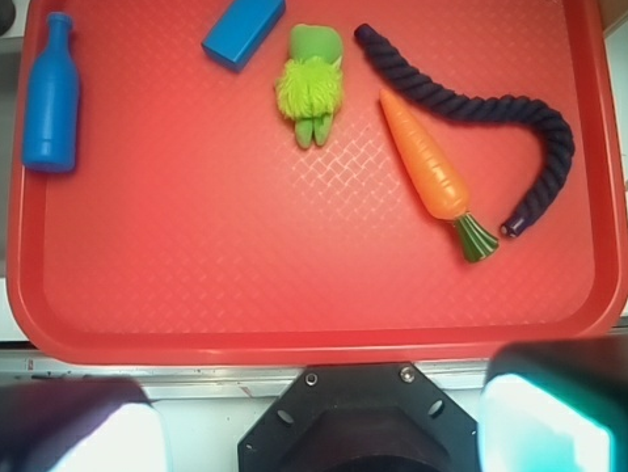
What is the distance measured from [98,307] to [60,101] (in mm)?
143

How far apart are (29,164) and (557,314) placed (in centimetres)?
37.4

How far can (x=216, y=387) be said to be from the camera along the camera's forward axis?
294 millimetres

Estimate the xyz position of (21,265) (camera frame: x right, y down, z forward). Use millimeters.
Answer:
(-198, 20, 288)

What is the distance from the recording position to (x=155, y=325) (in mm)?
296

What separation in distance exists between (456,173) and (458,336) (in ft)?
0.349

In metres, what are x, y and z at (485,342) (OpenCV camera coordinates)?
(0.111, 0.069, 0.275)

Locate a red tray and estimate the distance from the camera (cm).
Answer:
(310,304), 29.3 cm

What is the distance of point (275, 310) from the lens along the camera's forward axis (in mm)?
294

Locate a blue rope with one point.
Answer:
(481, 108)

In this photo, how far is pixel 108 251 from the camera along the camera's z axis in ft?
0.988

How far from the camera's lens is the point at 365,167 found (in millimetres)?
300

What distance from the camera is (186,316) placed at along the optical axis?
29.6 centimetres

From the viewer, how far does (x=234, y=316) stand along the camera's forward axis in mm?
295

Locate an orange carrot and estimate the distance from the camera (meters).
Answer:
(422,157), 0.275 meters

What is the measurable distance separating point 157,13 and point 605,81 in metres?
0.328

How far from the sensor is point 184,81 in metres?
0.311
